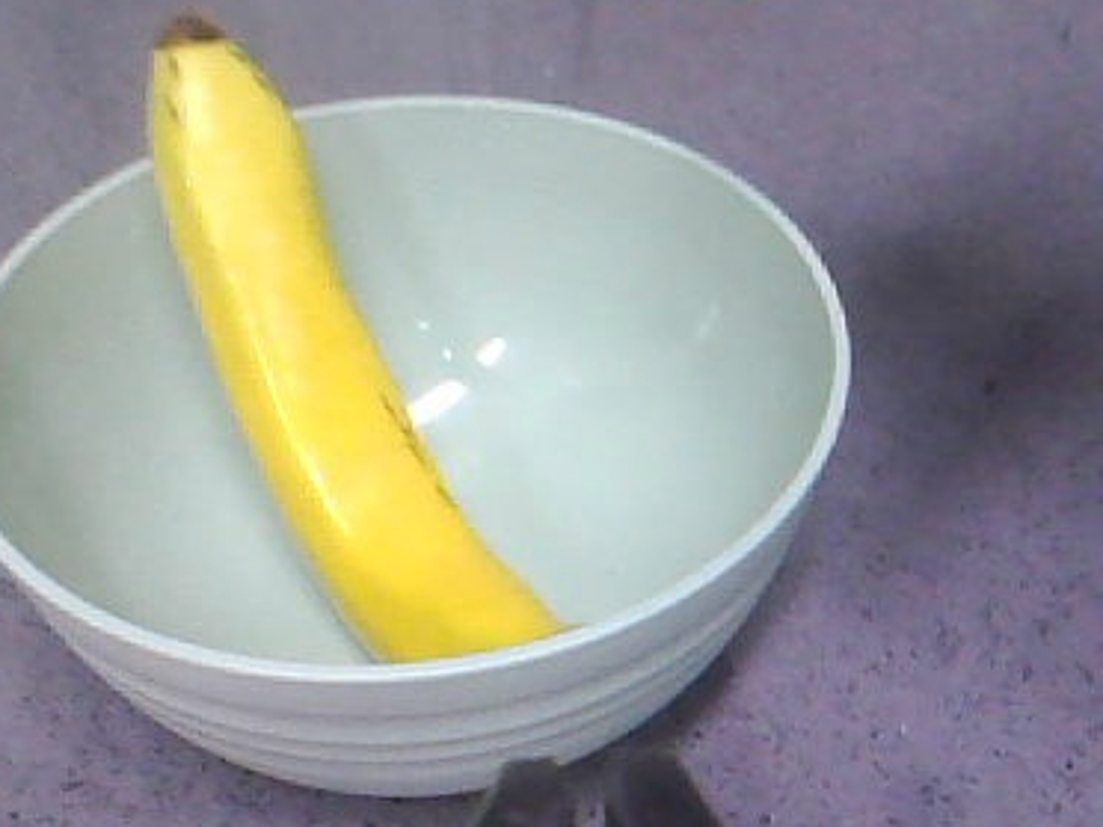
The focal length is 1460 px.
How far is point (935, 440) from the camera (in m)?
0.439
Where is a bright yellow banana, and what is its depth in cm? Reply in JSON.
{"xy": [413, 576], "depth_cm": 32.5}
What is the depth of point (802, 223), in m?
0.521
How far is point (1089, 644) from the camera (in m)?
0.384
